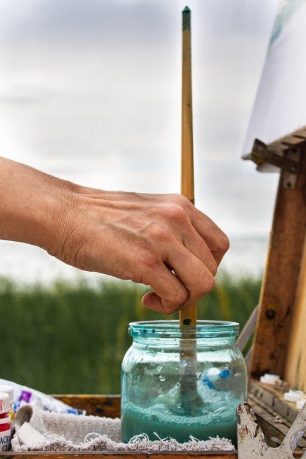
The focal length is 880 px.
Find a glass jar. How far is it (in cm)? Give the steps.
Position in the image: (182, 381)
Edges: (121, 413), (238, 350)
Span in the image = √((238 − 121)² + (413 − 350)²) = 133 px
True span ≈ 9.3 cm
Depth = focal length × true span ÷ span in the image = 880 × 9.3 ÷ 133 = 61.5 cm
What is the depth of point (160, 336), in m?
0.62
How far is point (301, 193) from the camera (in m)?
0.82
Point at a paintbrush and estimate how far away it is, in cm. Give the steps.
Position in the image: (188, 193)
Edges: (185, 10), (188, 414)
Span in the image = √((188 − 185)² + (414 − 10)²) = 404 px
True span ≈ 29.1 cm
Depth = focal length × true span ÷ span in the image = 880 × 29.1 ÷ 404 = 63.4 cm
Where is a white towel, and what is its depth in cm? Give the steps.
Position in the image: (96, 436)
Edges: (15, 426), (234, 450)
Span in the image = √((234 − 15)² + (450 − 426)²) = 220 px
True span ≈ 16.8 cm
Depth = focal length × true span ÷ span in the image = 880 × 16.8 ÷ 220 = 67.2 cm
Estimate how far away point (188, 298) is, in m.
0.60
